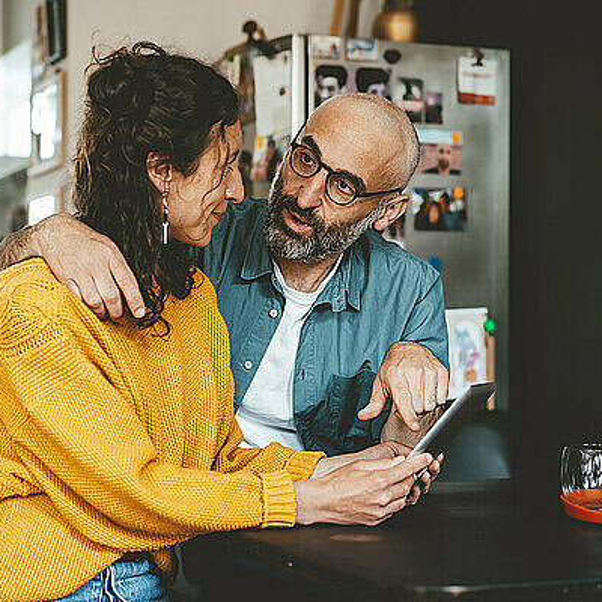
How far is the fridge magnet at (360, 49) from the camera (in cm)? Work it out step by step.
Edges: (345, 49), (379, 49)
Physical size ~ 10.0 cm
Size in pixels = 379 - 345 = 34 px
Focal length ~ 1100 px
Depth = focal length * physical size / size in pixels = 1100 * 10.0 / 34 = 323.5 cm
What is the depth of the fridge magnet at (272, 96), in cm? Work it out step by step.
Edges: (273, 58), (274, 135)
Physical size ~ 23.1 cm
Size in pixels = sqrt((274 - 273)**2 + (135 - 58)**2) = 77 px
Depth = focal length * physical size / size in pixels = 1100 * 23.1 / 77 = 330.0 cm
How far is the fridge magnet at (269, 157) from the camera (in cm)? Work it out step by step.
Edges: (278, 132), (269, 182)
Physical size ~ 15.1 cm
Size in pixels = sqrt((278 - 269)**2 + (182 - 132)**2) = 51 px
Depth = focal length * physical size / size in pixels = 1100 * 15.1 / 51 = 325.7 cm
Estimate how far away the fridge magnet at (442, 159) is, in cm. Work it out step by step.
Edges: (419, 159), (462, 159)
Physical size ~ 12.9 cm
Size in pixels = 462 - 419 = 43 px
Depth = focal length * physical size / size in pixels = 1100 * 12.9 / 43 = 330.0 cm
